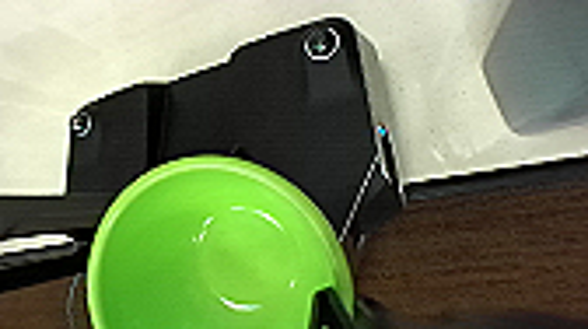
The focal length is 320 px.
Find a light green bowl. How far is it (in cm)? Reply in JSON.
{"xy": [218, 253], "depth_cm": 17.8}
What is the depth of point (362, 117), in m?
0.45
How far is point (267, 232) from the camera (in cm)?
17.6
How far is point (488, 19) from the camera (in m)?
0.68
